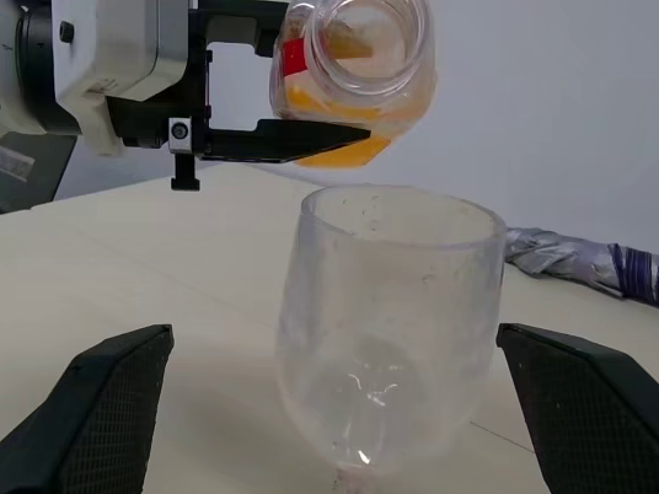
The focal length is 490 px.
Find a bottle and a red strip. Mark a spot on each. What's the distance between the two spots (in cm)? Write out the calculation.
Bottle: at (359, 90), depth ≈ 18.1 cm
Red strip: at (294, 60), depth ≈ 18.2 cm
Difference in the image plane ≈ 2.7 cm
Depth difference = 18.2 - 18.1 = 0.1 cm
Total distance = √(difference in the image plane² + depth difference²) = √(2.7² + 0.1²) = 2.7 cm
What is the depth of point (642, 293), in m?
0.472
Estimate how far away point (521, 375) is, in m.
0.096
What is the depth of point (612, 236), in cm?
57.1
